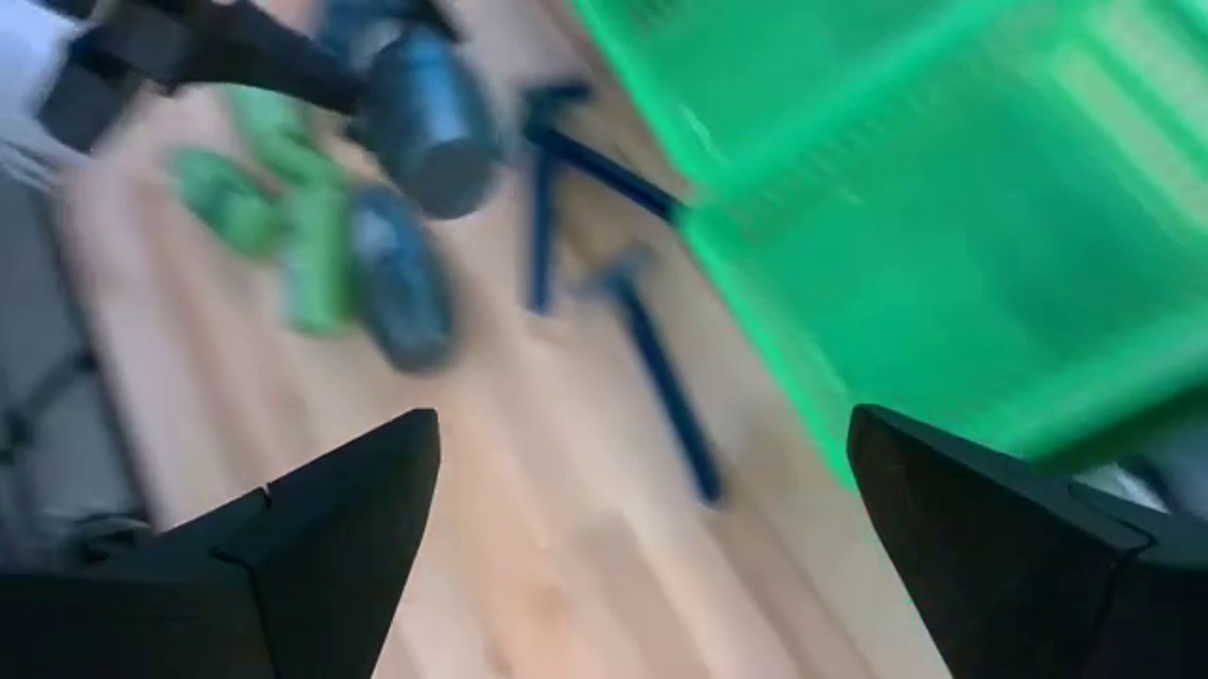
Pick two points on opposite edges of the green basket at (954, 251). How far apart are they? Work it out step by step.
Real size ≈ 12.5 cm
Opposite edges: (897, 54), (1129, 416)
Size in pixels = sqrt((1129 - 897)^2 + (416 - 54)^2) = 430 px
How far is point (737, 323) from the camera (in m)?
0.261
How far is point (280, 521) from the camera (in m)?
0.065
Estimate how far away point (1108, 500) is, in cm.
7.0
